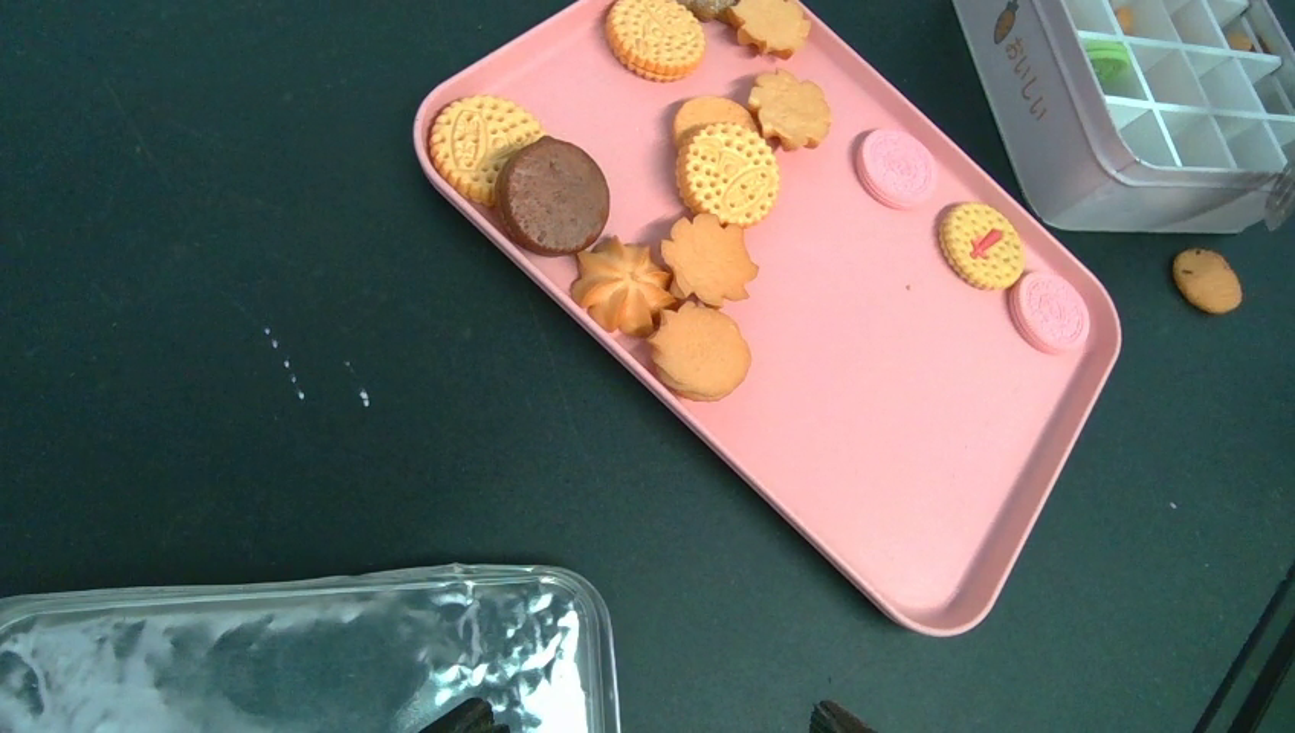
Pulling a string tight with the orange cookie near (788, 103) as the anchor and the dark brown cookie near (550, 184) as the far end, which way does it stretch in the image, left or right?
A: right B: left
B

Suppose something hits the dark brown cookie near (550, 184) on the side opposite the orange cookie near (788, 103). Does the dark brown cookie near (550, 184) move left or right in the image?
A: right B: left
A

